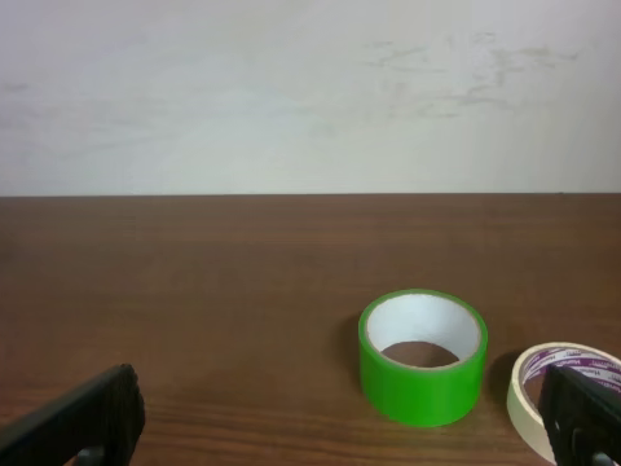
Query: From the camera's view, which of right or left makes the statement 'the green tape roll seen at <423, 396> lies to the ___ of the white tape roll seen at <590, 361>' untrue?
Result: right
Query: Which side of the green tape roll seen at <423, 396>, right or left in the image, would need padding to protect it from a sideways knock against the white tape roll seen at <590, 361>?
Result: right
